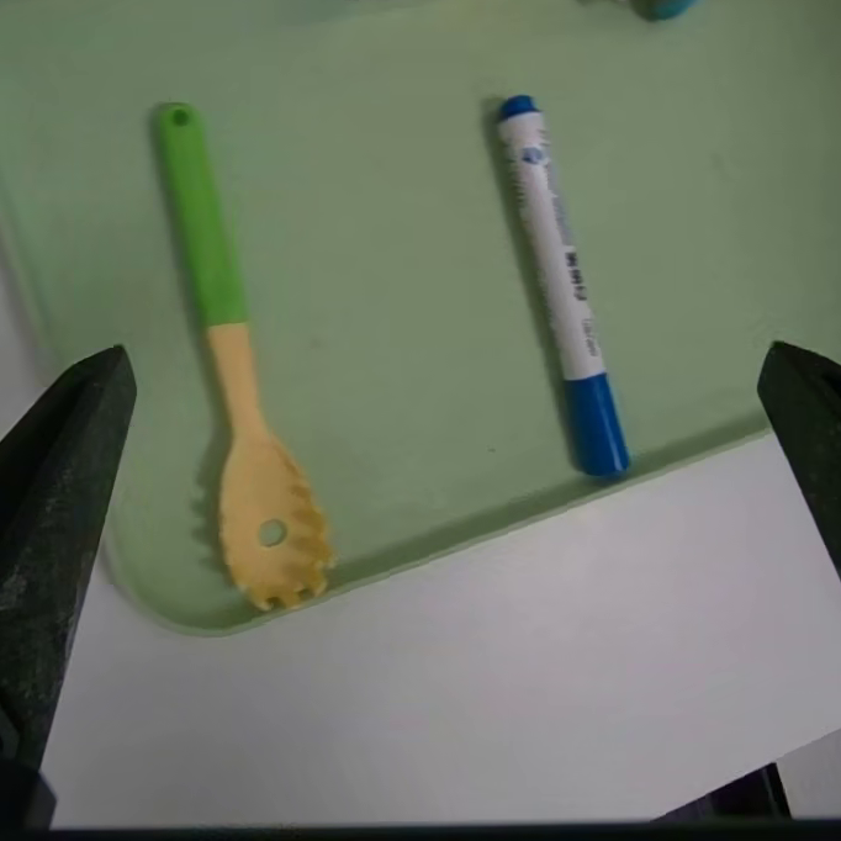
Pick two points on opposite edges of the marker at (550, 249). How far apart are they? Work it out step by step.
Actual size ≈ 14.5 cm
Edge pixels: (512, 98), (608, 476)
Apparent size = √((608 - 512)² + (476 - 98)²) = 390 px
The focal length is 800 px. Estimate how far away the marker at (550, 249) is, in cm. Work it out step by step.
Distance from the camera = focal length × actual size / apparent size = 800 × 14.5 / 390 = 29.7 cm
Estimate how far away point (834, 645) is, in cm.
34.2
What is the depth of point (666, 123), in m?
0.32
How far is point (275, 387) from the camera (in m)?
0.29
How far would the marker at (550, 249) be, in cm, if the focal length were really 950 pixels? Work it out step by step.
Distance from the camera = focal length × actual size / apparent size = 950 × 14.5 / 390 = 35.3 cm
